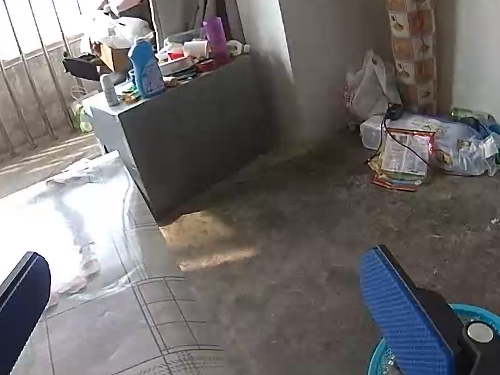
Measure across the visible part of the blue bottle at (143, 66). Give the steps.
Real size ≈ 17.8 cm
Endpoints: (136, 42), (153, 95)
Size in the image = sqrt((153 - 136)^2 + (95 - 42)^2) = 56 px
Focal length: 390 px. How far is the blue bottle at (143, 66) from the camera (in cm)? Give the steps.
Distance from the camera = focal length * real size / size in the image = 390 * 17.8 / 56 = 124.0 cm
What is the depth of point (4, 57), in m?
2.140
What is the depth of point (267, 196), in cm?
126.3
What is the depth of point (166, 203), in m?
1.311
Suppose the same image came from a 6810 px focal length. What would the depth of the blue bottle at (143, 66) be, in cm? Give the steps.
Distance from the camera = focal length * real size / size in the image = 6810 * 17.8 / 56 = 2164.6 cm
